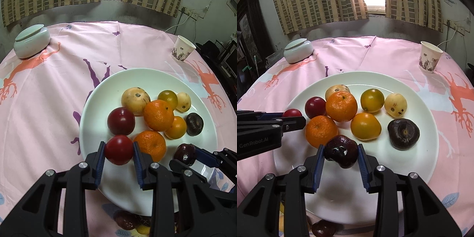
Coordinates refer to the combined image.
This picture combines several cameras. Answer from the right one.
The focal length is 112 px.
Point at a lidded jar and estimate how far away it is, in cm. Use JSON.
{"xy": [298, 49], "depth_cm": 37.2}
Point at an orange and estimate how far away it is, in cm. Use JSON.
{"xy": [320, 130], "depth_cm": 14.3}
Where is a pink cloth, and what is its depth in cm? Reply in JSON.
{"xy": [388, 53], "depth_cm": 32.6}
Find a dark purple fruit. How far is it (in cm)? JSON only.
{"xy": [341, 150], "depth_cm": 10.3}
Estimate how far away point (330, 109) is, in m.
0.153
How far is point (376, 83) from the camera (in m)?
0.211
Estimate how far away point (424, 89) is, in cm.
20.4
